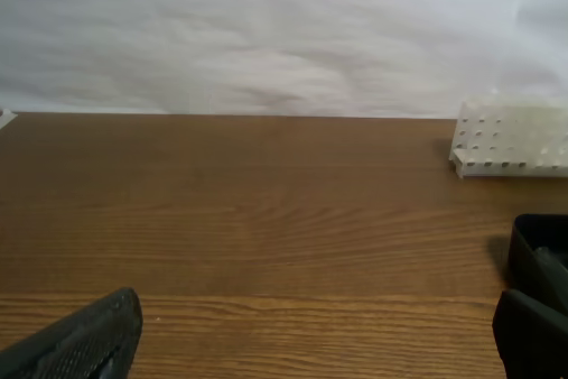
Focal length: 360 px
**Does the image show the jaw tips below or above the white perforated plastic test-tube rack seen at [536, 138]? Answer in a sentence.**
The jaw tips appear below the white perforated plastic test-tube rack seen at [536, 138] in the image.

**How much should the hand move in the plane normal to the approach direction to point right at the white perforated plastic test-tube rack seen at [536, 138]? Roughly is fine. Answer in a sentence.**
You'd move 248 mm right and 80 mm down.

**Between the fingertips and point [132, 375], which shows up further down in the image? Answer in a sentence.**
Point [132, 375] is further down in the image.

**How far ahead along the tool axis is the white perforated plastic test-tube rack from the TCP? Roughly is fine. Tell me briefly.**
Still 363 mm.

